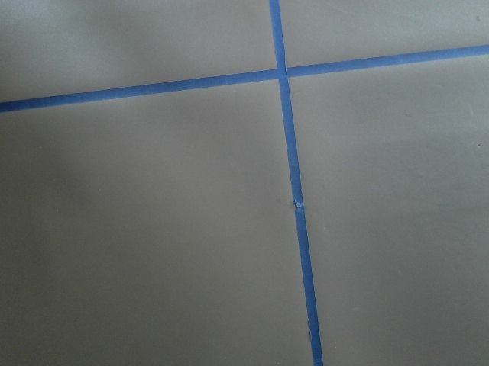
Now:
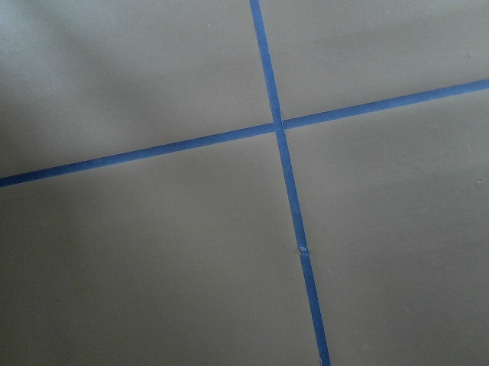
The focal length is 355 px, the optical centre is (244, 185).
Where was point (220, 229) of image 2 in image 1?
[212, 178]
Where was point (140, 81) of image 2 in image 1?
[135, 12]
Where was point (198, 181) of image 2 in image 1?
[192, 125]
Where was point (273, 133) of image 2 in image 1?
[276, 80]
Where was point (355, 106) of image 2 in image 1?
[362, 59]
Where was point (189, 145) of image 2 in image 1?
[184, 86]
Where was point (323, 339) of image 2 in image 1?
[312, 299]
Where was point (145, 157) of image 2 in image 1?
[136, 95]
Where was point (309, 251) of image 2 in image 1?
[305, 207]
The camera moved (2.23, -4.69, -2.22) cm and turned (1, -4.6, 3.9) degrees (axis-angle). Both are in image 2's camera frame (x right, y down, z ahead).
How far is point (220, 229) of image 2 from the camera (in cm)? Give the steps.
In image 1: (212, 178)
Lens distortion: small
With the camera's turn undone = (212, 178) rotated by (-1, 4.6, -3.9) degrees = (240, 185)
Parallax in y = 185 − 229 = -44 px
Pixels from centre = 185 − 185 = 0 px
Depth = (focal length × move down − pixels from centre × move ahead) ÷ parallax = (355 × (-4.69) − 0 × (-2.22)) ÷ (-44) = (-1664.95 − 0) ÷ (-44) = -1664.95 ÷ (-44) = 37.8 cm
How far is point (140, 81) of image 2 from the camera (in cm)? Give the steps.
In image 1: (135, 12)
Lens distortion: small
With the camera's turn undone = (135, 12) rotated by (-1, 4.6, -3.9) degrees = (155, 30)
Parallax in y = 30 − 81 = -51 px
Pixels from centre = 30 − 185 = -155 px
Depth = (focal length × move down − pixels from centre × move ahead) ÷ parallax = (355 × (-4.69) − (-155) × (-2.22)) ÷ (-51) = (-1664.95 − 344.1) ÷ (-51) = -2009.05 ÷ (-51) = 39.4 cm
